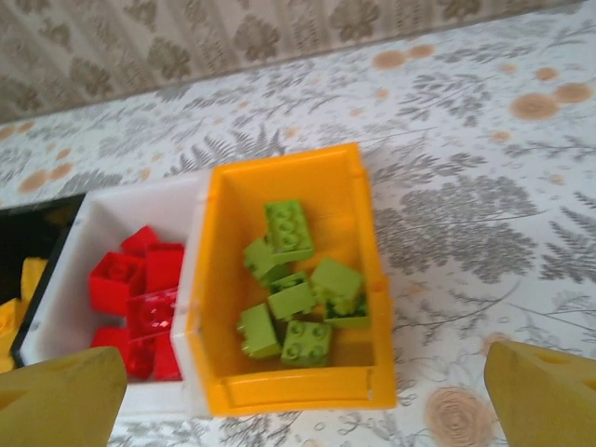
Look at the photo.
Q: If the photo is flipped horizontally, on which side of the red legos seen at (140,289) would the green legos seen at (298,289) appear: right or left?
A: left
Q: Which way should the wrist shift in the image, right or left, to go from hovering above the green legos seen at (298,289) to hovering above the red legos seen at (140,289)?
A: left
